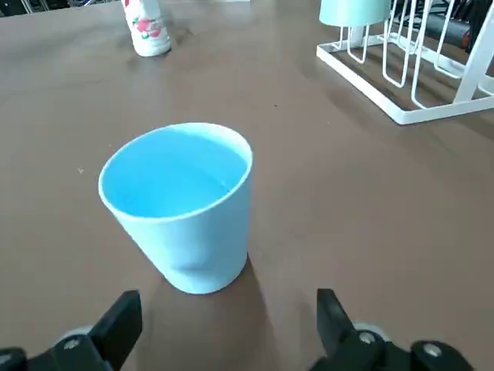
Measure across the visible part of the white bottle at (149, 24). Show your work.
Actual size ≈ 5.7 cm
Endpoints: (130, 30), (162, 21)
Size in the image = √((162 − 130)² + (30 − 21)²) = 33 px
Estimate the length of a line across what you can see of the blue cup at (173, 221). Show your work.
Actual size ≈ 9.5 cm
Endpoints: (171, 283), (177, 124)
Size in the image = √((177 − 171)² + (283 − 124)²) = 159 px
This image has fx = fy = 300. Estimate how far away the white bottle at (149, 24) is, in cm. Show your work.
Depth = focal length × actual size ÷ size in the image = 300 × 5.7 ÷ 33 = 51.8 cm
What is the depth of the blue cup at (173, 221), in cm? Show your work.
Depth = focal length × actual size ÷ size in the image = 300 × 9.5 ÷ 159 = 17.9 cm
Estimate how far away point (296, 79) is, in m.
0.406
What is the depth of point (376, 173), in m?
0.253
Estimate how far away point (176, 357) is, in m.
0.160
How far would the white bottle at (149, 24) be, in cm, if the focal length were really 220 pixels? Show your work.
Depth = focal length × actual size ÷ size in the image = 220 × 5.7 ÷ 33 = 38.0 cm
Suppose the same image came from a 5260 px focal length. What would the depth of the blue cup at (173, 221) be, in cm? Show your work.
Depth = focal length × actual size ÷ size in the image = 5260 × 9.5 ÷ 159 = 314.3 cm
